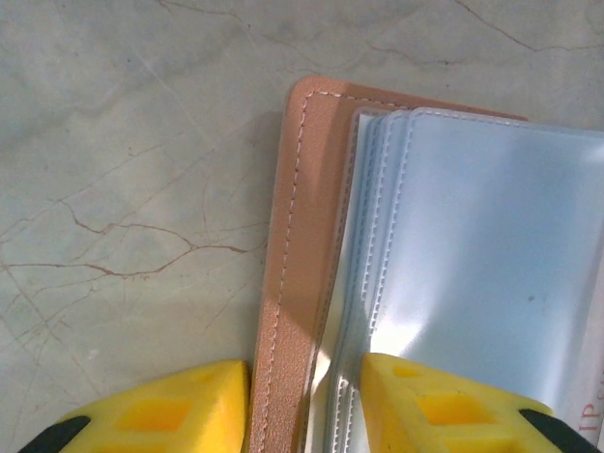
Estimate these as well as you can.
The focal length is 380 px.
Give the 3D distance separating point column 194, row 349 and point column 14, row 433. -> The segment joining point column 194, row 349 and point column 14, row 433 has a length of 0.041 m.
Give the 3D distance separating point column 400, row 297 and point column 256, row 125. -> The segment joining point column 400, row 297 and point column 256, row 125 has a length of 0.051 m.
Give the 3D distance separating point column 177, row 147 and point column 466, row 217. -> The segment joining point column 177, row 147 and point column 466, row 217 has a length of 0.067 m.
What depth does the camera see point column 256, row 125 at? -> From where the picture was taken, point column 256, row 125 is about 0.083 m away.
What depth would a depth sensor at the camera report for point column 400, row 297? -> Seen from the camera, point column 400, row 297 lies at a depth of 0.088 m.
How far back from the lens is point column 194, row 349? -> In this image, the depth of point column 194, row 349 is roughly 0.087 m.
